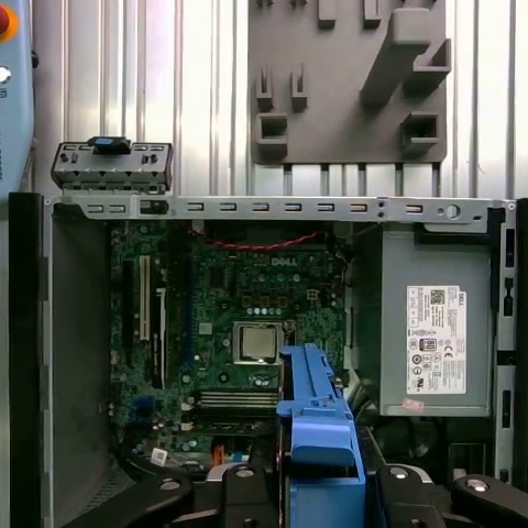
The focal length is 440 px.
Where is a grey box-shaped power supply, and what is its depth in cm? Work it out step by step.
Location: (437, 319)
Endpoints: (423, 244), (423, 405)
Apparent size = 405 − 244 = 161 px
Real size ≈ 11.5 cm
Distance = focal length × real size ÷ apparent size = 440 × 11.5 ÷ 161 = 31.4 cm
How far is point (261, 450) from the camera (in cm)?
13.2
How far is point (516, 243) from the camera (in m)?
0.298
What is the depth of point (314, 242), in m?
0.450
